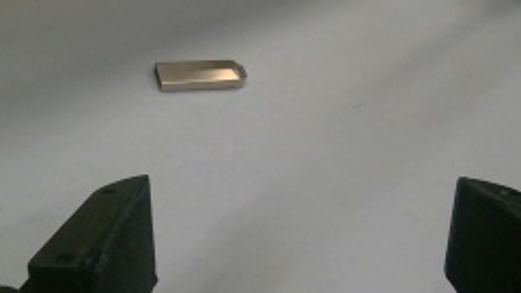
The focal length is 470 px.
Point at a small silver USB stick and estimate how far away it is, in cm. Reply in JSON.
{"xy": [201, 74], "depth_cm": 19.1}
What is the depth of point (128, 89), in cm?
18.0
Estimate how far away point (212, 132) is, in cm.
18.0
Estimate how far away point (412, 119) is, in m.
0.220
